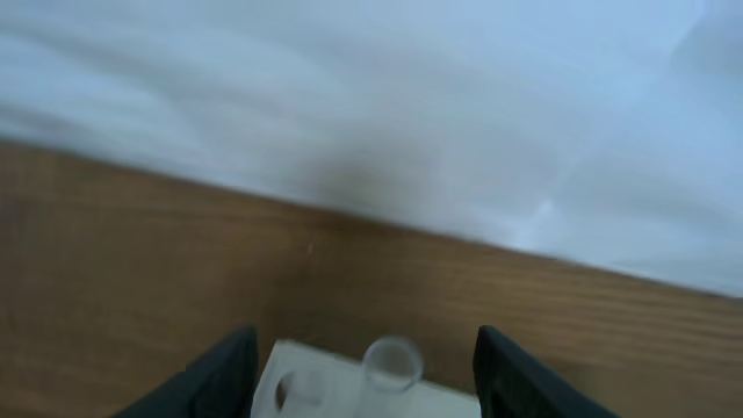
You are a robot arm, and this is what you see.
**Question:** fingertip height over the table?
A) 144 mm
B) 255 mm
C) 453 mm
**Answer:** A

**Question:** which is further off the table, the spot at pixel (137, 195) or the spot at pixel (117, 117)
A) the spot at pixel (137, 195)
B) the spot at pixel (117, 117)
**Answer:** B

